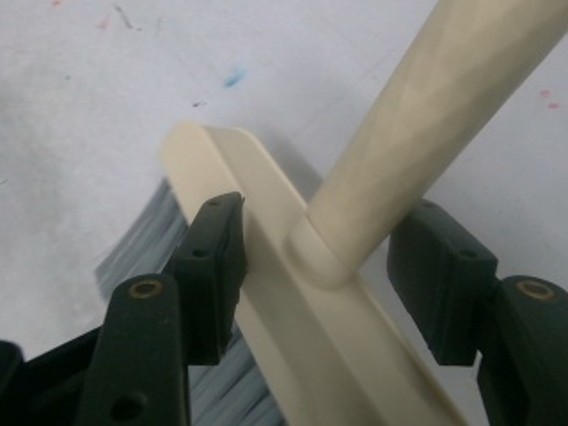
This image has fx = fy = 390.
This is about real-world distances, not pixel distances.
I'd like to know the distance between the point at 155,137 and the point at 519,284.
17.0 centimeters
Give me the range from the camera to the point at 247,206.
10.5 centimeters
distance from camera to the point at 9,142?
21.1 centimeters
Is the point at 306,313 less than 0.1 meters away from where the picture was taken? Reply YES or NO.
YES
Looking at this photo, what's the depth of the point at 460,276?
7.2 centimeters
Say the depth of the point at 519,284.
7.0 centimeters
